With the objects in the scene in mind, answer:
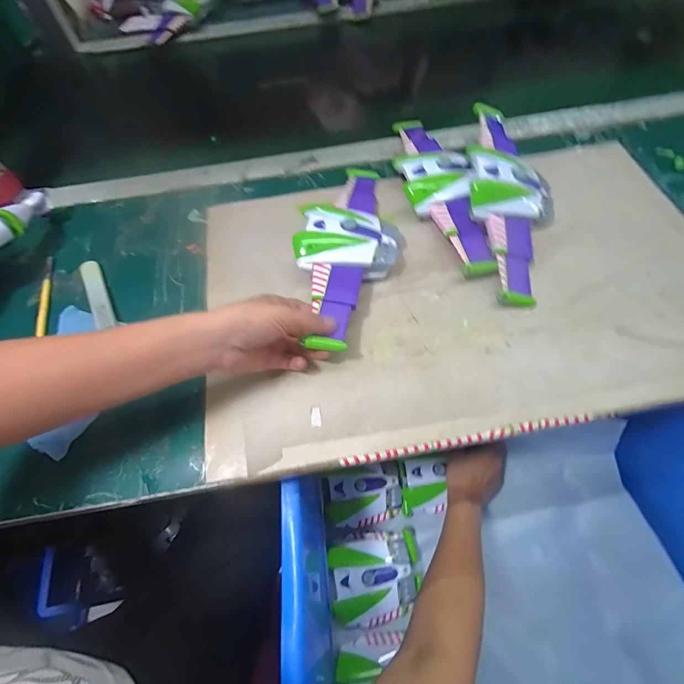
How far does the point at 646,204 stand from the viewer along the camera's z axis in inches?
17.40

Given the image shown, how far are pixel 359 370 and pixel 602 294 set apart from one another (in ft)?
0.886

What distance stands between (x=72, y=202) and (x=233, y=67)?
0.459 m

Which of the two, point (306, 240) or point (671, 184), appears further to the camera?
point (671, 184)

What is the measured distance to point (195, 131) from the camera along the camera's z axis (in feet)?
2.745

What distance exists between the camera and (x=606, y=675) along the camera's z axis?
437 mm

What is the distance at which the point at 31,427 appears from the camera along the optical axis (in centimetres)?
24.8

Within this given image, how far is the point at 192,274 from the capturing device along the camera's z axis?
0.440 metres

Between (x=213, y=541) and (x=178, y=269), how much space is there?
319 mm

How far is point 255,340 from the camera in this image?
0.955ft

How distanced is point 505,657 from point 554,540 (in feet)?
0.523

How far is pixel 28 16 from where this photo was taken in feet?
2.323

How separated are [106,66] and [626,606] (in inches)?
48.91

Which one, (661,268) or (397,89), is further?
(397,89)

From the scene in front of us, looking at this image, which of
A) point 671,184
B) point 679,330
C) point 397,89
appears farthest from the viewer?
point 397,89

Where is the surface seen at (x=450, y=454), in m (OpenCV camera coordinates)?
(0.157, 0.162, 0.539)

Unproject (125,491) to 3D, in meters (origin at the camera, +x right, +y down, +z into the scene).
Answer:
(-0.187, 0.129, 0.323)

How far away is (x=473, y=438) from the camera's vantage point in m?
0.333

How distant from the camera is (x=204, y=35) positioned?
0.743 metres

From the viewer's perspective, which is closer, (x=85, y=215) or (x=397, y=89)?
(x=85, y=215)

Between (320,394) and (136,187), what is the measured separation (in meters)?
0.417

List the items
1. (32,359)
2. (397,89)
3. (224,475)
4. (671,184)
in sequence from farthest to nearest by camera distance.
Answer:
(397,89)
(671,184)
(224,475)
(32,359)

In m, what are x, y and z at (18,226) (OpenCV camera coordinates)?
(-0.359, -0.129, 0.415)
